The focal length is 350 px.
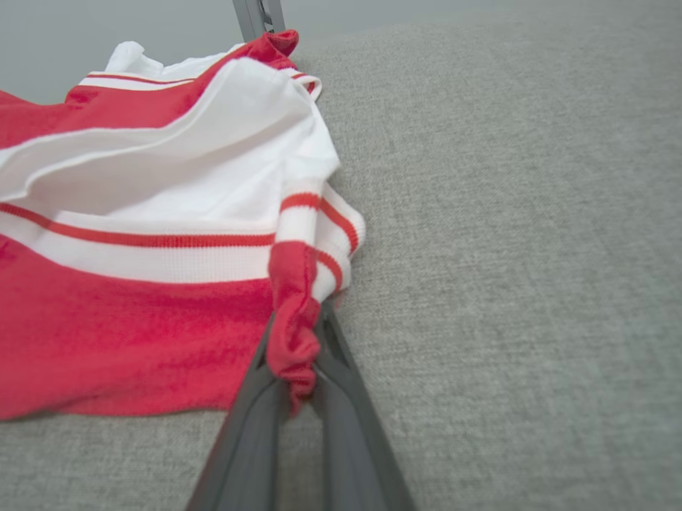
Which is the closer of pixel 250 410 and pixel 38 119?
pixel 250 410

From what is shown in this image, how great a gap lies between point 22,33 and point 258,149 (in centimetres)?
58.8

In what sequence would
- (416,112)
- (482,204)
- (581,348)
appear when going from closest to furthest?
(581,348) < (482,204) < (416,112)

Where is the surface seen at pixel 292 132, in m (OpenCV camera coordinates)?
(-0.019, -0.046, 0.130)

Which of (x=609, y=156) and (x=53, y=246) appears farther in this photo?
(x=609, y=156)

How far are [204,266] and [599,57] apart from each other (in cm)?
21.4

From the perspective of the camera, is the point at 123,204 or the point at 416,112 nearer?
the point at 123,204

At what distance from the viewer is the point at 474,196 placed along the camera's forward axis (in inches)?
4.81

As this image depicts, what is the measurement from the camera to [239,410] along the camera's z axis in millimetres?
63

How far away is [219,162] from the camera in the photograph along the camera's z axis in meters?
0.12

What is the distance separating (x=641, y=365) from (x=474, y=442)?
44 millimetres

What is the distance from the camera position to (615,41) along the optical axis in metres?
0.20

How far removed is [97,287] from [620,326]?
0.467ft

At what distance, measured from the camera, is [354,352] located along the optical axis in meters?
0.09

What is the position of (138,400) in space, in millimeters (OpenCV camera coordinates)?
(-52, 37, 83)

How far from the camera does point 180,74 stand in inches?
8.60

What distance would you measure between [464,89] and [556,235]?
0.09 meters

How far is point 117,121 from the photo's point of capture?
0.566 feet

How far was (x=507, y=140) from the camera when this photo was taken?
0.461 ft

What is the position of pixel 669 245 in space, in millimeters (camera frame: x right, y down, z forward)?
(92, -3, 106)

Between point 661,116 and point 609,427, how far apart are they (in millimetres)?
131

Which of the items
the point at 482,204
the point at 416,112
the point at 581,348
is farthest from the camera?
the point at 416,112

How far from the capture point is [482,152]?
13.7 centimetres
